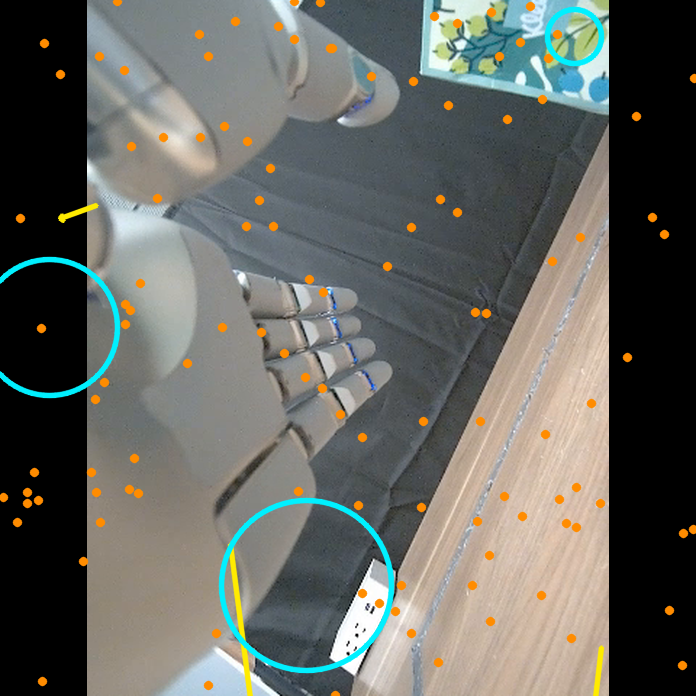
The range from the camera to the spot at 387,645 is 18.6 inches.
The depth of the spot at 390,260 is 28.1 inches.
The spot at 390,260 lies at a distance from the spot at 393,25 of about 26.1 inches.
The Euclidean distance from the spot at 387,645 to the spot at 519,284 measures 25.0 inches.
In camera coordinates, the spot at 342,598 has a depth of 24.9 inches.
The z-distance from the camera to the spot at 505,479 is 13.7 inches.
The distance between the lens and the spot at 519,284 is 26.4 inches.
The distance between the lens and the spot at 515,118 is 28.5 inches.
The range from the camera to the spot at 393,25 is 31.8 inches.
